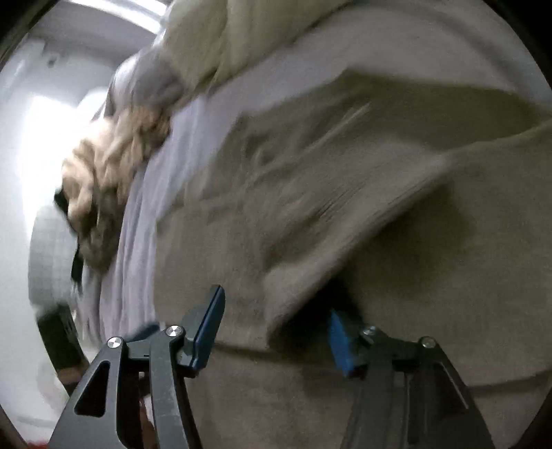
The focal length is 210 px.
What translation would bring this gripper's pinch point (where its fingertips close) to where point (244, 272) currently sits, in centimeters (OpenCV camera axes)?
(-2.2, -0.8, 2.5)

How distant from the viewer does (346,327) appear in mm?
81

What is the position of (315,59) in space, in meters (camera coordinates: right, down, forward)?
(0.043, -0.175, 0.159)

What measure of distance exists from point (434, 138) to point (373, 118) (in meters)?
0.042

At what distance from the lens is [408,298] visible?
0.289ft

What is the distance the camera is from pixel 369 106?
4.55 inches

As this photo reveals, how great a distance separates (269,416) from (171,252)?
8.03 inches

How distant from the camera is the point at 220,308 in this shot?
4.25 inches

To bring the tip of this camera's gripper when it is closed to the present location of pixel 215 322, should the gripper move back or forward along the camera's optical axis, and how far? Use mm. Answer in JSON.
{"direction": "back", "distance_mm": 31}

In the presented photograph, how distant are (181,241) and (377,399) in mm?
228

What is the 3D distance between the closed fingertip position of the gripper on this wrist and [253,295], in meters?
0.022

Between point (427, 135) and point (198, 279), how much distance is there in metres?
0.212

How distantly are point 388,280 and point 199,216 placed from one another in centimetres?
18.0

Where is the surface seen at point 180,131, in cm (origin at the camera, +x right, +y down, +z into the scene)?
(-16.6, -18.5, 33.1)

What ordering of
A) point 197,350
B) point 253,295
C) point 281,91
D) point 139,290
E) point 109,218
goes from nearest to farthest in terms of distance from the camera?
point 197,350
point 253,295
point 281,91
point 139,290
point 109,218

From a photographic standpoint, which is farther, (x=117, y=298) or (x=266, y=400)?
(x=117, y=298)

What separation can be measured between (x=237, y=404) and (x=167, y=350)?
11.4 centimetres

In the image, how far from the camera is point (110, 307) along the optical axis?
50.4 cm

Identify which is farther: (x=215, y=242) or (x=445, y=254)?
(x=215, y=242)

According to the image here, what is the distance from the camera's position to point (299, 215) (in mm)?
125

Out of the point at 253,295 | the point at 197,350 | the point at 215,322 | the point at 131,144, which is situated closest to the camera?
the point at 197,350

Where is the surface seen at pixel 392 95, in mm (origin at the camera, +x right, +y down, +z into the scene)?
(80, -93, 104)

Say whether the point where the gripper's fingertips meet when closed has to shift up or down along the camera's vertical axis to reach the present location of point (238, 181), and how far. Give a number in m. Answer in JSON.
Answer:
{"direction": "up", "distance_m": 0.082}

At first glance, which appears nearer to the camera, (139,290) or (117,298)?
(139,290)

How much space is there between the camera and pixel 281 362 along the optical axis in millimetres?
120

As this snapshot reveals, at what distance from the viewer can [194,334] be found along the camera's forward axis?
0.077 meters

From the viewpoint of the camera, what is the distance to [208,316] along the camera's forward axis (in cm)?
9.2
